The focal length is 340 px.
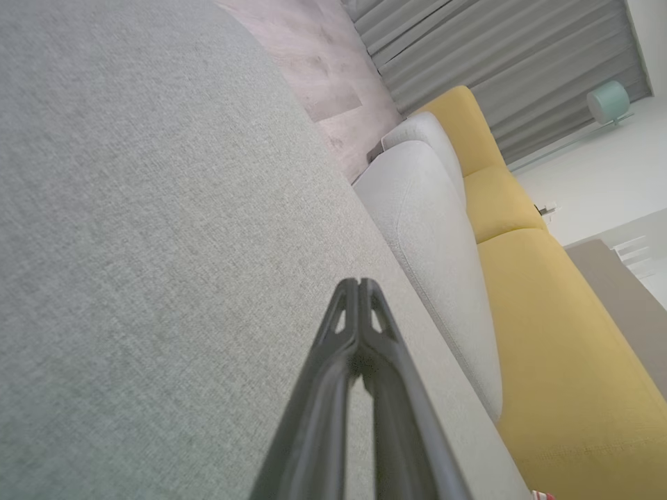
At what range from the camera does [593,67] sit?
2869 millimetres

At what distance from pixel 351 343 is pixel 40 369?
0.105 m

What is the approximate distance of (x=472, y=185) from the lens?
2361mm

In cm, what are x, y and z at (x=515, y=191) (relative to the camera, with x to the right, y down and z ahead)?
(108.3, -35.1, 195.9)

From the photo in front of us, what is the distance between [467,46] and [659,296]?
2.649m

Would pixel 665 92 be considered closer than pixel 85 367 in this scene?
No

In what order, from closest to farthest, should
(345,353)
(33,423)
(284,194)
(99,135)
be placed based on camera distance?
1. (345,353)
2. (33,423)
3. (99,135)
4. (284,194)

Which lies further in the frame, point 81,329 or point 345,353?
point 81,329

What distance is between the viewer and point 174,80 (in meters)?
0.220

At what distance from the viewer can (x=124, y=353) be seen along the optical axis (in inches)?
5.10

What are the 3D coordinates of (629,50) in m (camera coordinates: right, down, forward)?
(2.572, -1.755, 2.744)

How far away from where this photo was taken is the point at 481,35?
299.2cm

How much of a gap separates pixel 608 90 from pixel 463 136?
118.6 cm

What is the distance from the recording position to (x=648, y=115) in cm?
251.7

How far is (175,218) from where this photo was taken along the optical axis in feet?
0.566

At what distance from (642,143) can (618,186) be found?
2.121 ft

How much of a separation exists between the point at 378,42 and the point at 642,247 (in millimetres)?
2805

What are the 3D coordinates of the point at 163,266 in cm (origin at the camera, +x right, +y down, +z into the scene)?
(-7.6, 0.7, 15.6)

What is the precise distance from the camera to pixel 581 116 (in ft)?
10.039

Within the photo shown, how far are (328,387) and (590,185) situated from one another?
2694 mm

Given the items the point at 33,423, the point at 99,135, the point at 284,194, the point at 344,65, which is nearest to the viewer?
the point at 33,423

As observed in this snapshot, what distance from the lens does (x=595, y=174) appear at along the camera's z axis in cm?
219.9

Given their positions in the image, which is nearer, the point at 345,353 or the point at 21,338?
the point at 345,353
